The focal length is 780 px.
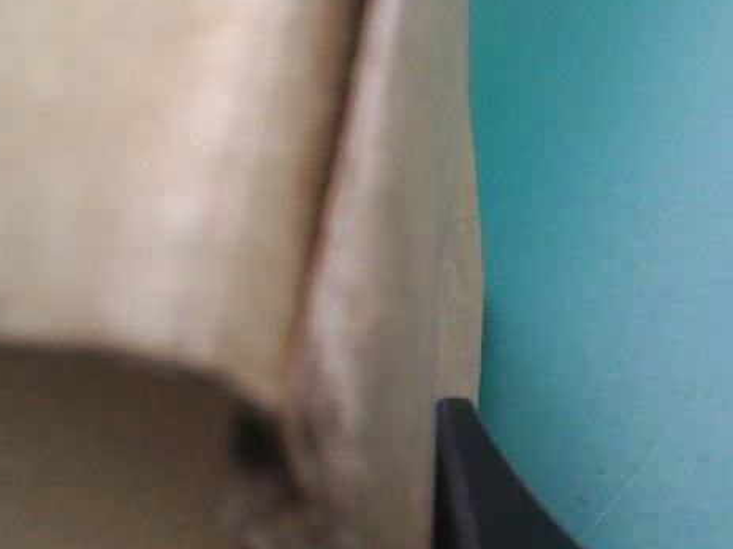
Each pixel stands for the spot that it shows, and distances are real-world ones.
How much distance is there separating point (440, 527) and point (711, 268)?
0.559 ft

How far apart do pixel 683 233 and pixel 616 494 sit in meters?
0.083

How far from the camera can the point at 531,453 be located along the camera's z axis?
22.3 centimetres

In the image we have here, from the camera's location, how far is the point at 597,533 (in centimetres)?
20.8

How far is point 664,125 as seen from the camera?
0.842 feet

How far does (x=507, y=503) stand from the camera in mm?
88

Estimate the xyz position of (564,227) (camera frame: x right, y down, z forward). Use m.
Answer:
(0.064, -0.015, 0.251)

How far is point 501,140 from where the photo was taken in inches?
10.76

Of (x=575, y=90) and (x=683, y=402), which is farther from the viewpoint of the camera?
(x=575, y=90)

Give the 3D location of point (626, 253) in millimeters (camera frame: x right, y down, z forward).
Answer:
(81, -6, 241)

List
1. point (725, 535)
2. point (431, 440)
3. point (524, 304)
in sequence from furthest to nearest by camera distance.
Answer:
point (524, 304), point (725, 535), point (431, 440)

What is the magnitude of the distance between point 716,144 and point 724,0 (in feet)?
0.203

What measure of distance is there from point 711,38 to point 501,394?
0.481 feet

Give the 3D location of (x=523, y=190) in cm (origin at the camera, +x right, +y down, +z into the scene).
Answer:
(5.3, -2.8, 26.2)

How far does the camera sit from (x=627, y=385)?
223 millimetres

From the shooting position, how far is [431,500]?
3.73 inches

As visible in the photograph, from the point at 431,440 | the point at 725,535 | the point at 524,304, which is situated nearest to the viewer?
the point at 431,440

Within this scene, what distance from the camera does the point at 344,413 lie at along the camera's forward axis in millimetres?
74

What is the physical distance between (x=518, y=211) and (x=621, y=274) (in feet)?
0.132

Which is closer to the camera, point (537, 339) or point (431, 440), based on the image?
point (431, 440)

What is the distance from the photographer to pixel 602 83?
0.272 meters

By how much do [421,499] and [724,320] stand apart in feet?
0.540
